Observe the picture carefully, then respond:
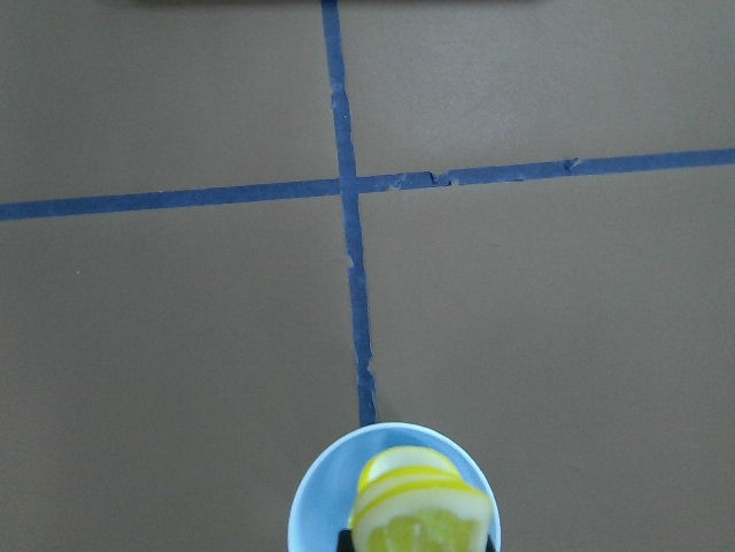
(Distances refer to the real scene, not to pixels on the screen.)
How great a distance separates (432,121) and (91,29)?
0.691 ft

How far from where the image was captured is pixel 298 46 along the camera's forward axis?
0.318m

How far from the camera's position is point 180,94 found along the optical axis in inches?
12.19

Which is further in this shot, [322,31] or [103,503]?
[322,31]

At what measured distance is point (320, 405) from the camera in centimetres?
28.1

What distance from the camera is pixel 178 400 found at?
10.99 inches

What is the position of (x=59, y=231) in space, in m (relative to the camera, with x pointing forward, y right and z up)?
(0.293, -0.171, 0.024)

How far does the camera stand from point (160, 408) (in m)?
0.278

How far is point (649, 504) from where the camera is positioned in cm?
27.7

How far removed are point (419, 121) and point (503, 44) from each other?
2.87 inches

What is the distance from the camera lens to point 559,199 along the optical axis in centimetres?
30.6

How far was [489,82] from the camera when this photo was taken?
0.317m

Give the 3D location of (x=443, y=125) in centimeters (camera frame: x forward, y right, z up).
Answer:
(31.1, 4.4, 8.7)

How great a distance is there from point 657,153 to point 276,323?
0.242 metres

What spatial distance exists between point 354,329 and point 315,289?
31 millimetres

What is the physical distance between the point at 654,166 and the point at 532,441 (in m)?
0.174

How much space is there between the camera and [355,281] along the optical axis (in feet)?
0.962

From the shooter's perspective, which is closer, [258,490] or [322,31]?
[258,490]

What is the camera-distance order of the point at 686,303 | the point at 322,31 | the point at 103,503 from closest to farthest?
the point at 103,503
the point at 686,303
the point at 322,31

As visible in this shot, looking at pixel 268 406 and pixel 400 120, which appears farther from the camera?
pixel 400 120

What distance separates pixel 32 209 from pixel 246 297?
0.425 ft

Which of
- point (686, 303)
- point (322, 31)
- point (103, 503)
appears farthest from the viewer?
point (322, 31)

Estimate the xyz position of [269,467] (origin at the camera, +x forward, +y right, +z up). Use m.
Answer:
(0.275, -0.051, -0.100)
